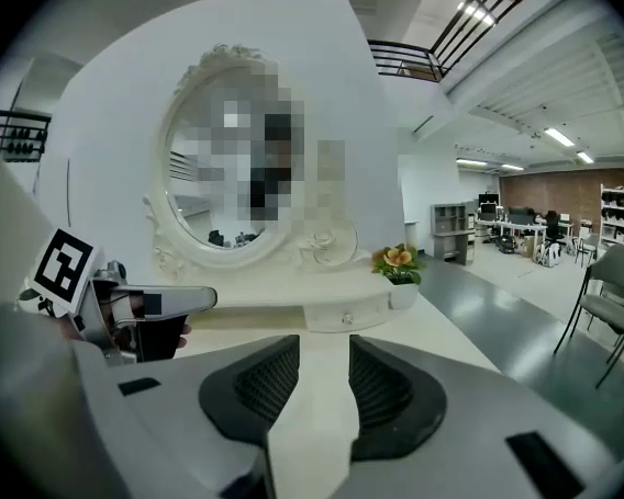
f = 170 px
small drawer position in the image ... x=347, y=315
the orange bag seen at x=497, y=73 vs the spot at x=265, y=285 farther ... no orange bag visible
